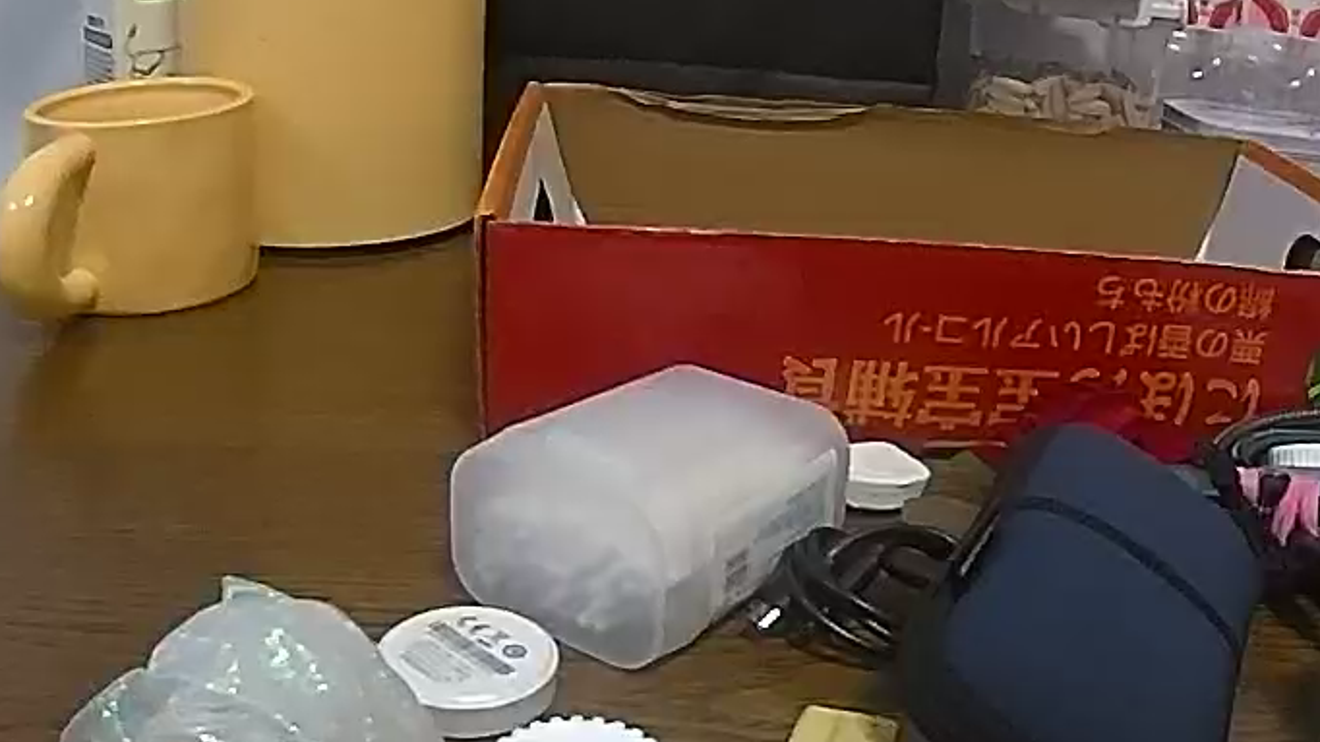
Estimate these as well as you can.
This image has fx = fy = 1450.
[request] If the navy pouch were dragged vertically to the bottom of the photo, would the bottom-left quarter contain it?
[reply] no
[request] If the robot pushed the navy pouch sideways toward the round white disc, would it push to the right or left, as seen by the camera?
[reply] left
